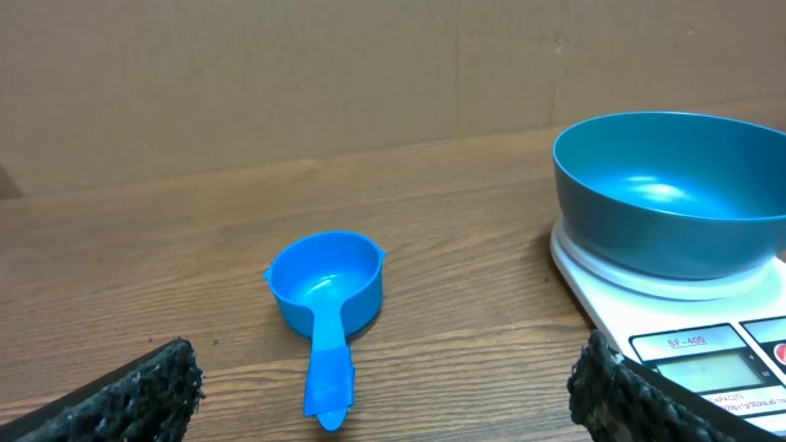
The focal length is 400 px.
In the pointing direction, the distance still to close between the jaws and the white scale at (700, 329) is 5 inches.
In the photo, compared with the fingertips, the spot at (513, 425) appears lower.
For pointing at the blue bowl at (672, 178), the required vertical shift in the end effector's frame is down.
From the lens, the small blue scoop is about 14 inches away.
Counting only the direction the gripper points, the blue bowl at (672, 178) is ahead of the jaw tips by 10 inches.
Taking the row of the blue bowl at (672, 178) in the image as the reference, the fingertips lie below it.
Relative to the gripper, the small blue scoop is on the left.
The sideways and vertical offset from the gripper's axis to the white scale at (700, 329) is 8 inches to the right and 4 inches down.
